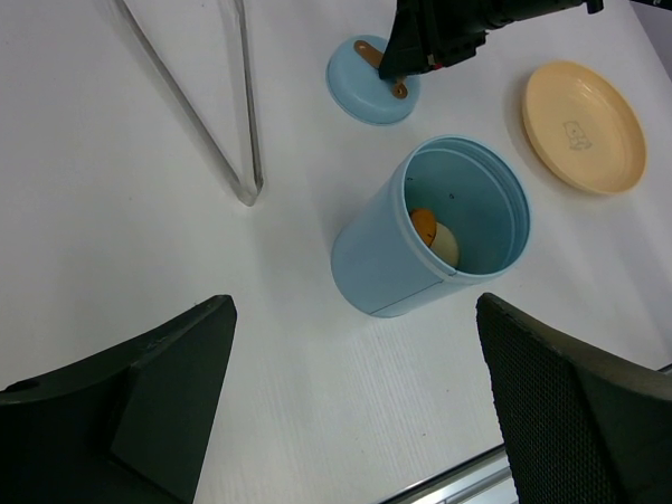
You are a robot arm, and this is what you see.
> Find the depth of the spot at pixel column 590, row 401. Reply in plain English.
I'd say 7.5 centimeters.
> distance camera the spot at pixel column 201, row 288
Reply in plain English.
37.3 centimeters from the camera.
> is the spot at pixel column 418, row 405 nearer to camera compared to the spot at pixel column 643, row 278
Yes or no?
Yes.
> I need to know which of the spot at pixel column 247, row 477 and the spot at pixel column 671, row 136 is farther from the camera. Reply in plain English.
The more distant is the spot at pixel column 671, row 136.
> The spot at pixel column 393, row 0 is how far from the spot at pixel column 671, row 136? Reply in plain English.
Somewhere around 47.3 centimeters.
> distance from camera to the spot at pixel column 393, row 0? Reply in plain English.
55.1 centimeters, roughly.
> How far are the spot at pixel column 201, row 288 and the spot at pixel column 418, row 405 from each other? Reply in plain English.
The distance is about 22.1 centimeters.
